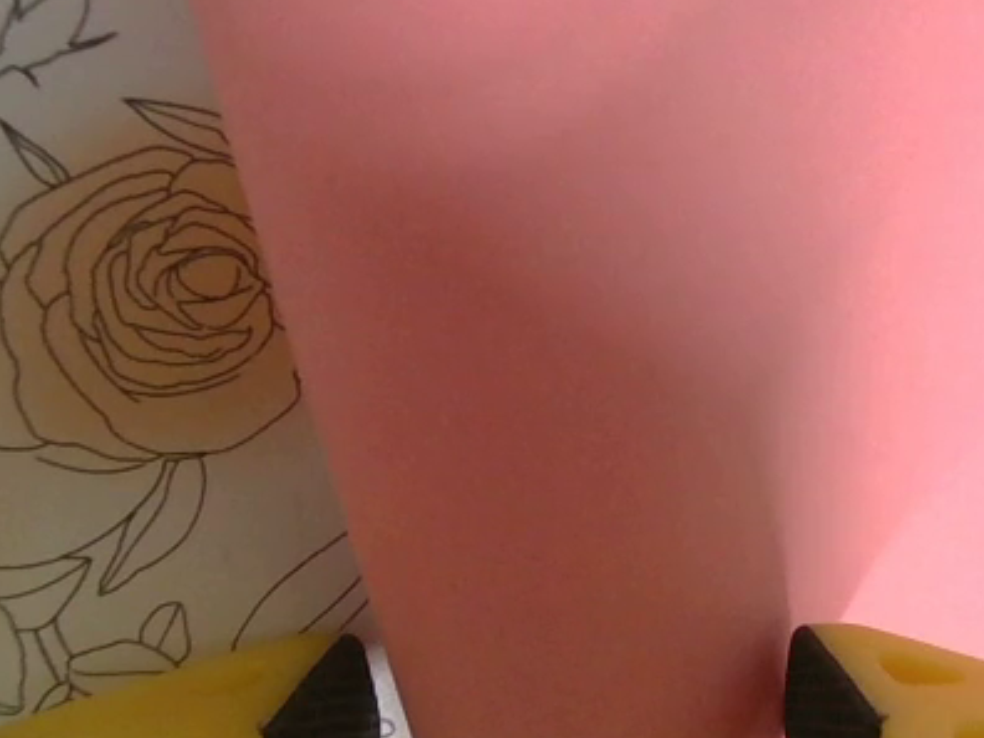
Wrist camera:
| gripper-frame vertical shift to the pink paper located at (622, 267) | Up 0.039m. |
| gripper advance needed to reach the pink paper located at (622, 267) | 0.008m. |
